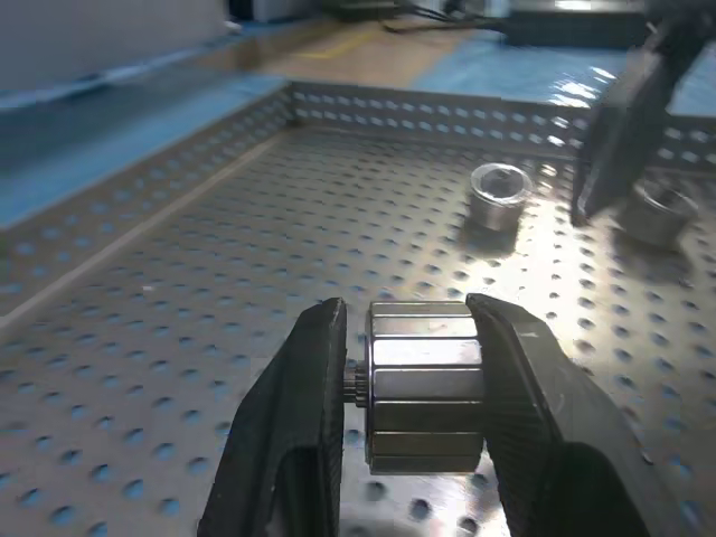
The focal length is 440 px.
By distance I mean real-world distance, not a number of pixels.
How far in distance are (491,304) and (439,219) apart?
19.2 centimetres

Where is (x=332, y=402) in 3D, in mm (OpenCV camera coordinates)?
(-4, 20, 66)

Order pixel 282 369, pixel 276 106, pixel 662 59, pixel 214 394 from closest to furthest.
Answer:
pixel 282 369 < pixel 662 59 < pixel 214 394 < pixel 276 106

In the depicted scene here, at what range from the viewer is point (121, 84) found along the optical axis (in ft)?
1.840

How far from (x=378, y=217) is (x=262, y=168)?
0.121 m

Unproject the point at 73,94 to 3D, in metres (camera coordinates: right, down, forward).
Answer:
(-0.348, -0.217, 0.522)

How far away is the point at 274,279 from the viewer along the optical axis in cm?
23.5

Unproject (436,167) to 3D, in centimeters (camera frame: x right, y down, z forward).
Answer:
(6.0, -8.1, 33.4)

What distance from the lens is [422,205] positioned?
28.9 centimetres

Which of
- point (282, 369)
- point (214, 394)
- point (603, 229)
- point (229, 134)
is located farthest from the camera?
point (229, 134)

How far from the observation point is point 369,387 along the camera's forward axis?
8.3 cm

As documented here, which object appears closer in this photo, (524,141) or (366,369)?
(366,369)

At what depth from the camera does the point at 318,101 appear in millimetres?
402

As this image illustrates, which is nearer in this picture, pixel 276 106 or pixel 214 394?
pixel 214 394

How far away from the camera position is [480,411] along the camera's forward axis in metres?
0.082

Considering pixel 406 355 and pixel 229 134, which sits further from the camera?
pixel 229 134

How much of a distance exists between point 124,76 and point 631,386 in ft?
2.170

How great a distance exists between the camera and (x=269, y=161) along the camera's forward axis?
1.166 feet

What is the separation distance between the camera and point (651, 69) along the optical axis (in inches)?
4.68

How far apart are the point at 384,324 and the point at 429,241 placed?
17.3 cm

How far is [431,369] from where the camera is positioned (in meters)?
0.084

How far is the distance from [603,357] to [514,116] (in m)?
0.229

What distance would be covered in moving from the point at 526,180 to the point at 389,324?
7.79 inches
